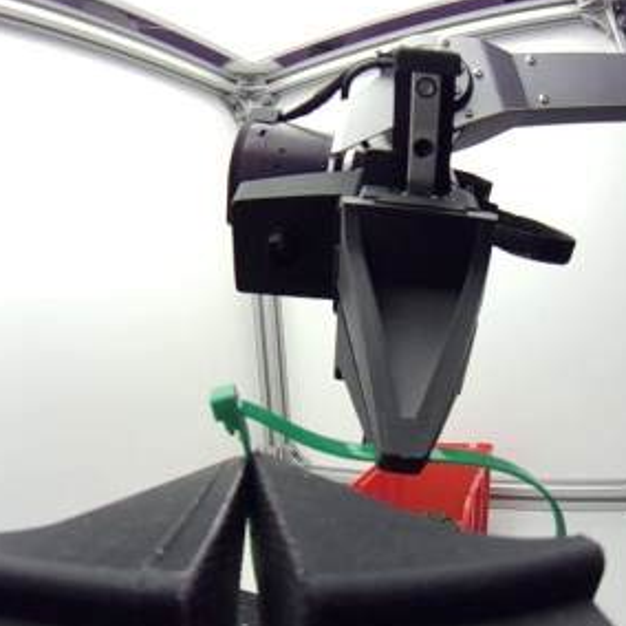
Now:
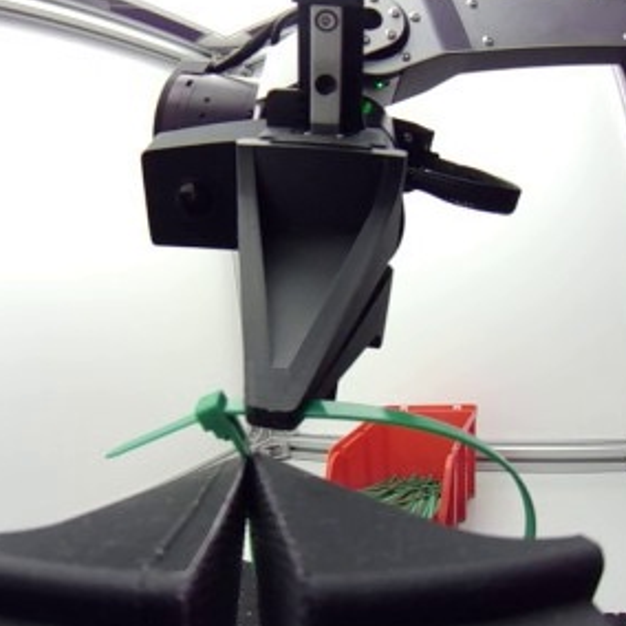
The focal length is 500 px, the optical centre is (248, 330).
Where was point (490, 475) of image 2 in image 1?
[502, 512]
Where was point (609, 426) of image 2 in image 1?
[620, 466]
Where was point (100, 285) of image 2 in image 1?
[119, 310]
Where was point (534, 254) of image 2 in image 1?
[553, 293]
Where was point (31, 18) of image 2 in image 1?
[59, 35]
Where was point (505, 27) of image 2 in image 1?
[560, 86]
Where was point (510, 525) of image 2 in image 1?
hidden
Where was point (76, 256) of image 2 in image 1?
[96, 280]
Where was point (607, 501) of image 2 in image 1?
[617, 540]
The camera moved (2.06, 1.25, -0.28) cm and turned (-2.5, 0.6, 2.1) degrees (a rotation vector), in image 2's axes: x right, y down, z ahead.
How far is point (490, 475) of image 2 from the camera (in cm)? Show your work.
Same point in image 1: (502, 512)
Lens distortion: too large to triangulate
Depth by eye ≈ 67.6 cm
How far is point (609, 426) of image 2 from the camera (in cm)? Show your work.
Same point in image 1: (620, 466)
Lens distortion: too large to triangulate
Depth by eye ≈ 60.3 cm
